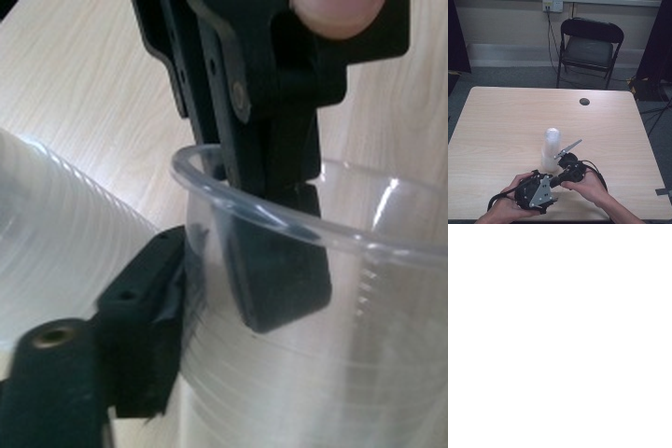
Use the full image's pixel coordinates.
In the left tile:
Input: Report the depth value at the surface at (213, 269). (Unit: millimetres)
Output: 68 millimetres.
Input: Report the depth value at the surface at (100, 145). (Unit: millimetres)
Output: 313 millimetres.
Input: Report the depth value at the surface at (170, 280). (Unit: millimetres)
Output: 81 millimetres.
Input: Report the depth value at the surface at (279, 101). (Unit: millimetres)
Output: 75 millimetres.
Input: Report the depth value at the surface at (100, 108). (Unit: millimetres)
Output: 338 millimetres.
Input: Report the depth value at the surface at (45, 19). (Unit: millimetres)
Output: 490 millimetres.
